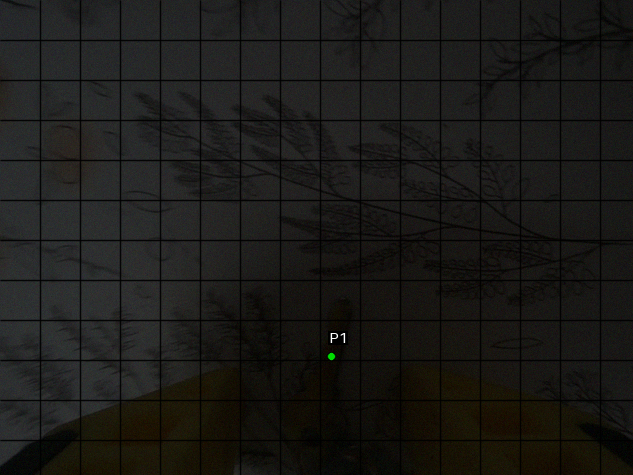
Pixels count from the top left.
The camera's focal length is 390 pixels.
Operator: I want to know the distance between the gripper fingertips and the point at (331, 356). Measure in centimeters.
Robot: 0.8 centimeters.
